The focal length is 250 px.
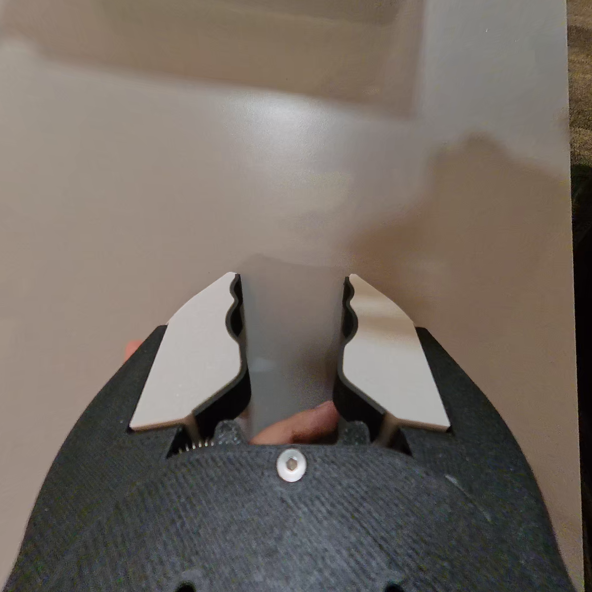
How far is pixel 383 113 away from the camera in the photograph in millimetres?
166

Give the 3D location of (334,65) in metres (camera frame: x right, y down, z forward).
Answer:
(0.026, -0.158, 0.171)

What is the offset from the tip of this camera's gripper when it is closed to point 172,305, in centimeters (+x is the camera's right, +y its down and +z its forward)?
(-6.9, 1.5, -0.3)

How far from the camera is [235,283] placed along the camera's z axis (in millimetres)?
116

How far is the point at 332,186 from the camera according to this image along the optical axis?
15.6 cm

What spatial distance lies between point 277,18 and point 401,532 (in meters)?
0.27

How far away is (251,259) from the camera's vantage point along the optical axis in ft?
0.48

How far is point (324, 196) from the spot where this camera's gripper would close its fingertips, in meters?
0.06

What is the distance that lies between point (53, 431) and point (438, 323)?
0.708 feet

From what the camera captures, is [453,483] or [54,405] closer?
[453,483]

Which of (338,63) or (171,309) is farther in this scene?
(338,63)

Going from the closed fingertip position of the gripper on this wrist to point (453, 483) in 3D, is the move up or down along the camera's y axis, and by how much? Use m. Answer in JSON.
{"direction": "down", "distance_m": 0.048}

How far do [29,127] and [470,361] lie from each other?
0.30m

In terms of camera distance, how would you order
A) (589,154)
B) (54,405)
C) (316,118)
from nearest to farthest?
(54,405)
(316,118)
(589,154)

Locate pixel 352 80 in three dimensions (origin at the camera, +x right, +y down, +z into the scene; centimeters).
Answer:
(3.8, -14.7, 16.9)

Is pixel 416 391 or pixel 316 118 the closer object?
pixel 416 391

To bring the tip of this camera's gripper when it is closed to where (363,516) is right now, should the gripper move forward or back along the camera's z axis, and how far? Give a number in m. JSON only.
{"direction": "back", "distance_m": 0.101}

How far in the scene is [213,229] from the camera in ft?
0.49

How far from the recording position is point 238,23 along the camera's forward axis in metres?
0.17

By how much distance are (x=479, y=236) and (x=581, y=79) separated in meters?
1.65

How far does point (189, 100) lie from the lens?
0.16m

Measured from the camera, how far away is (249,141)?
160mm

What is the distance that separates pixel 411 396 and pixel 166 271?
13.8 centimetres

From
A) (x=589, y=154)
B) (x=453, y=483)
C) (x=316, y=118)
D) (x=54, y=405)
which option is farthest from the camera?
(x=589, y=154)

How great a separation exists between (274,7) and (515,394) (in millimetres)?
297

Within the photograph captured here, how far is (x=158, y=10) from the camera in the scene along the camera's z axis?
0.570ft

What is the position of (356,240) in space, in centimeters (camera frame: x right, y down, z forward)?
(3.7, -3.4, 15.1)
